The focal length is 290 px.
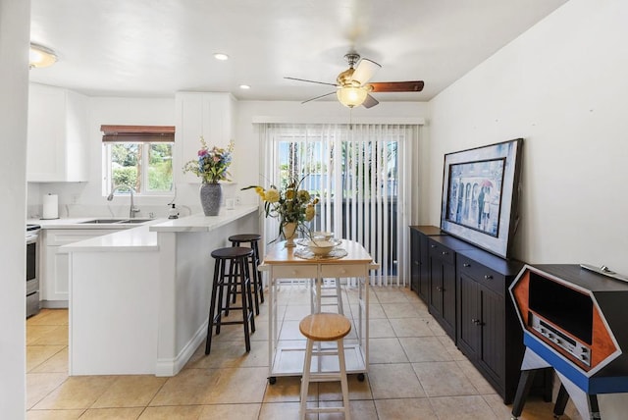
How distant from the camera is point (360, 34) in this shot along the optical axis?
229 cm

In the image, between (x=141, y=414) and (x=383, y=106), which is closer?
(x=141, y=414)

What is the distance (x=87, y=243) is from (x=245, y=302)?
1.30 m

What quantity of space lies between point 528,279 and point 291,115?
10.6 ft

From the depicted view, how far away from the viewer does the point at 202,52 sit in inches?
104

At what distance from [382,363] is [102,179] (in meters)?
4.14

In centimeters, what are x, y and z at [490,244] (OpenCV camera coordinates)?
(147, 29, 243)

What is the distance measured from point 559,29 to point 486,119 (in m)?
0.88

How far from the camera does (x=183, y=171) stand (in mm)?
3650

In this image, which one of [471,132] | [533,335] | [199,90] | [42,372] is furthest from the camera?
[199,90]

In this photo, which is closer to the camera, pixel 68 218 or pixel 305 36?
pixel 305 36

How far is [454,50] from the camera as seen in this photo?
257cm

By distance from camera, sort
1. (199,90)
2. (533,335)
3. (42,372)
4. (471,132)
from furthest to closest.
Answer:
(199,90) > (471,132) > (42,372) > (533,335)

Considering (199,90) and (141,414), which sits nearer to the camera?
(141,414)

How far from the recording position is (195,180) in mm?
3742

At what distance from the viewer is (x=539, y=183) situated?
6.84 feet

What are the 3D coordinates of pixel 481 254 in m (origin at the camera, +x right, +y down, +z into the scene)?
(1.37, 0.37, 2.39)

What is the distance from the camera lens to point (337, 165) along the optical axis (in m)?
3.99

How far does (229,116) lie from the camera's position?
12.3ft

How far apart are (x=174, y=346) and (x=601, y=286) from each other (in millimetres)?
2630

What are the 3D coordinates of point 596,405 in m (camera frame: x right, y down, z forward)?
(1.27, 0.88, 1.31)

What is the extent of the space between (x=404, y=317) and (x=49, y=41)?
4161mm

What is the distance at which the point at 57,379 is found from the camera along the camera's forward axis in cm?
215
